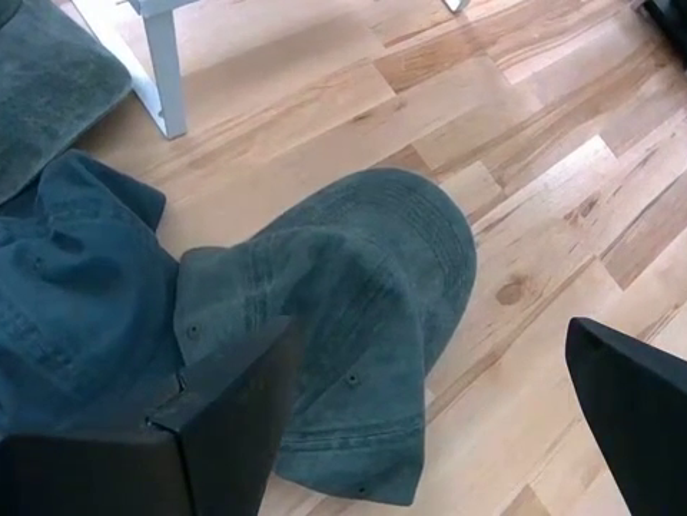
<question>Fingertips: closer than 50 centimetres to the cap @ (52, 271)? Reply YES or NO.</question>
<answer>YES</answer>
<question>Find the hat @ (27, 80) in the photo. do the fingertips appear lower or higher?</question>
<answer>lower</answer>
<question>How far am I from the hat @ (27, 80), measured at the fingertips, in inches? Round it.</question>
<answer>13 inches</answer>
